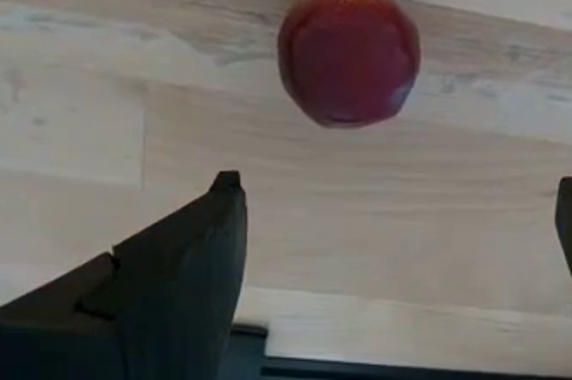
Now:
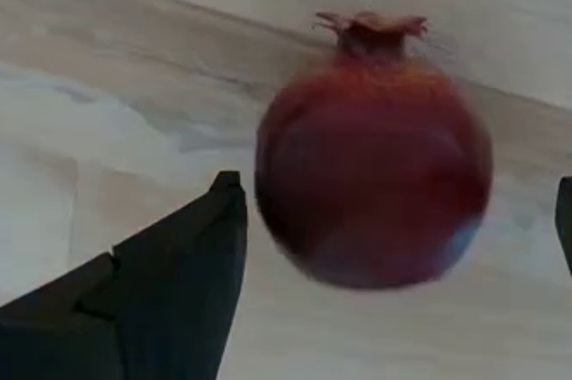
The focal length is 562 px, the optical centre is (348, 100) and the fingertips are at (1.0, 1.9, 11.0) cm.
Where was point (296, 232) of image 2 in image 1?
[307, 96]
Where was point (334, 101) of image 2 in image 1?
[324, 12]
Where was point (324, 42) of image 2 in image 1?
out of view
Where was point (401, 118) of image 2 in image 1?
[364, 17]
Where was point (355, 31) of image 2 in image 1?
out of view
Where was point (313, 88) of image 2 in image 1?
[309, 9]
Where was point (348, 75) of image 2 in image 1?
out of view
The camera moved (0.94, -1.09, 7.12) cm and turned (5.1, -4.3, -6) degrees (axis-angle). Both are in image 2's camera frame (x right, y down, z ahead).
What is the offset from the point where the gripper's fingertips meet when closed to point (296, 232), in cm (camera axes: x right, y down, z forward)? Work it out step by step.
In image 1: (307, 96)
Lens distortion: small
Corrected for the turn = (307, 96) rotated by (-5.1, 4.3, 6) degrees = (347, 144)
Parallax in y = 144 - 232 = -88 px
Pixels from centre = 144 - 100 = 44 px
Depth = (focal length * move down - pixels from centre * move ahead) / parallax = (562 * (-1.09) - 44 * 7.12) / (-88) = (-612.58 - 313.28) / (-88) = -925.86 / (-88) = 10.5 cm
Right of the camera = (x - centre x) * depth / focal length = (296 - 348) * 10.5 / 562 = -1.0 cm
Down from the camera = (y - centre y) * depth / focal length = (232 - 100) * 10.5 / 562 = 2.5 cm
From the fingertips = (right, down, depth) - fingertips = (-1.0, 2.5, 10.5) - (1.0, 1.9, 11.0) = (-2.0, 0.6, -0.5) cm
Between the fingers? yes
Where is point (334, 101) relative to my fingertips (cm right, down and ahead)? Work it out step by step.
In image 1: (324, 12)
Lens distortion: small
Corrected for the turn = (324, 12) rotated by (-5.1, 4.3, 6) degrees = (373, 63)
Parallax in x = 373 - 334 = 39 px
Pixels from centre = 373 - 348 = 25 px
Depth = (focal length * move right - pixels from centre * move ahead) / parallax = (562 * 0.94 - 25 * 7.12) / 39 = (528.28 - 178) / 39 = 350.28 / 39 = 9.0 cm
Right of the camera = (x - centre x) * depth / focal length = (334 - 348) * 9.0 / 562 = -0.2 cm
Down from the camera = (y - centre y) * depth / focal length = (101 - 100) * 9.0 / 562 = 0.0 cm
From the fingertips = (right, down, depth) - fingertips = (-0.2, 0.0, 9.0) - (1.0, 1.9, 11.0) = (-1.2, -1.9, -2.0) cm
Between the fingers? no
